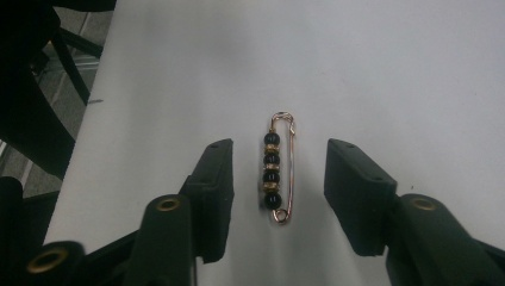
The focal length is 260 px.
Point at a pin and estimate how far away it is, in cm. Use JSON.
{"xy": [281, 213], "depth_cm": 11.1}
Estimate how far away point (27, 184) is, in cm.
89.0
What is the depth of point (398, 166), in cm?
12.1
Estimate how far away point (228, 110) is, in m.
0.14
